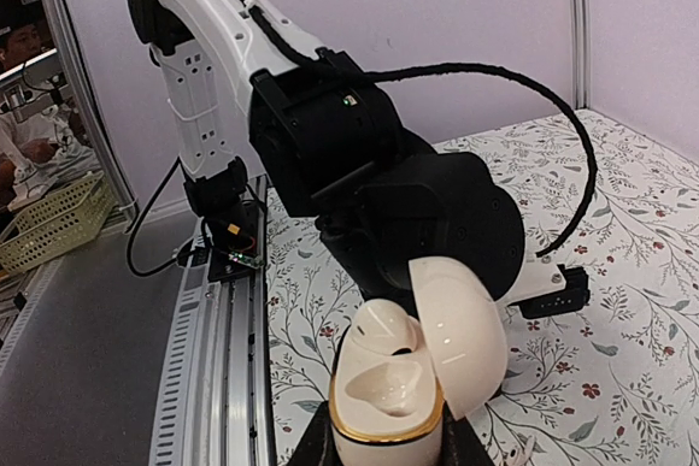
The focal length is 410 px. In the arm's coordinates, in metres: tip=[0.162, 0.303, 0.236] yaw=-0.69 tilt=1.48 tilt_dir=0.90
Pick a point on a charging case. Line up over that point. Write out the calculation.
Charging case: at (386, 399)
Spot straight below the gripper: (388, 417)
Error right in the picture ≈ 0.003 m
Error up in the picture ≈ -0.009 m (as if seen from straight overhead; perspective puts the point's pixel above the landing spot)
Picture right, in the arm's axes = (cos(yaw), sin(yaw)) = (cos(-0.69), sin(-0.69)) = (0.771, -0.637)
Picture up, in the arm's axes = (-sin(yaw), cos(yaw)) = (0.637, 0.771)
Move = error right * picture right + error up * picture up = 0.003 * (0.771, -0.637) + (-0.009) * (0.637, 0.771) = (-0.003, -0.009) m
Target = tip + move = (0.162, 0.303) + (-0.003, -0.009) = (0.159, 0.294) m
Distance to move = sqrt((-0.003)^2 + (-0.009)^2) = 0.009 m
Lined up before the move (within 0.02 m)? 0.009 < 0.02, so yes
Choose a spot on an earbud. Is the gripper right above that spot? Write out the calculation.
Earbud: at (383, 329)
Spot straight below the gripper: (388, 417)
Error right in the picture ≈ 0.003 m
Error up in the picture ≈ 0.008 m
Picture right, in the arm's axes = (cos(yaw), sin(yaw)) = (cos(-0.69), sin(-0.69)) = (0.771, -0.637)
Picture up, in the arm's axes = (-sin(yaw), cos(yaw)) = (0.637, 0.771)
Move = error right * picture right + error up * picture up = 0.003 * (0.771, -0.637) + 0.008 * (0.637, 0.771) = (0.007, 0.004) m
Target = tip + move = (0.162, 0.303) + (0.007, 0.004) = (0.169, 0.307) m
Distance to move = sqrt(0.007^2 + 0.004^2) = 0.008 m
Lined up (within 0.02 m)? 0.008 < 0.02, so yes
